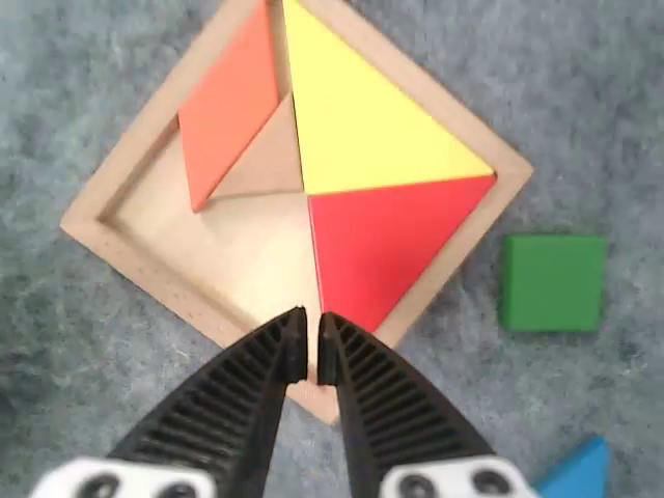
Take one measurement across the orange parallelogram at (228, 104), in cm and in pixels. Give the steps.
Actual size ~ 2.6 cm
Edge pixels: (199, 83), (261, 128)
Size in pixels = sqrt((261 - 199)**2 + (128 - 83)**2) = 77 px
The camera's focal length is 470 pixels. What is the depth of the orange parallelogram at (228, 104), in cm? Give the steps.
Distance = focal length * actual size / size in pixels = 470 * 2.6 / 77 = 15.9 cm
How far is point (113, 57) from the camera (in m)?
0.166
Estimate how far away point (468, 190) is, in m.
0.169
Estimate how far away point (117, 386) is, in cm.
17.8
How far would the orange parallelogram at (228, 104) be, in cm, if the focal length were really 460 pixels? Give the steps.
Distance = focal length * actual size / size in pixels = 460 * 2.6 / 77 = 15.5 cm
